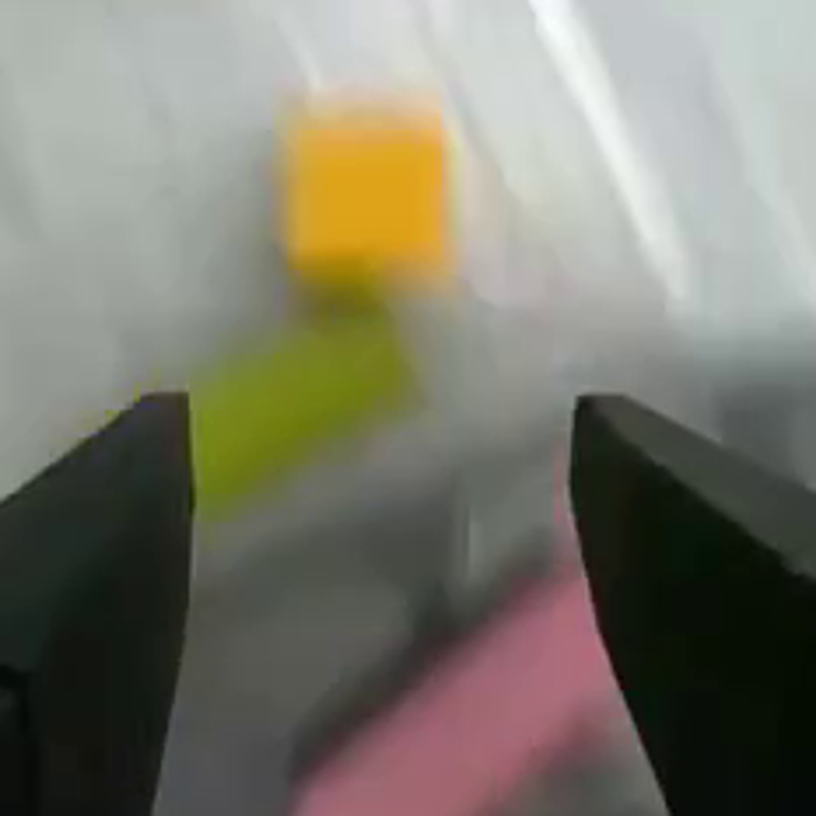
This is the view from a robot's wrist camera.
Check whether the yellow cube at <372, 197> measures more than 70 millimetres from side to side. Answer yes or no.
no
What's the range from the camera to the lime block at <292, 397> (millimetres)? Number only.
231
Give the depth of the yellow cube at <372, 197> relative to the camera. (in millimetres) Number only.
216
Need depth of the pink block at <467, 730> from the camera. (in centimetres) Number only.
21.9
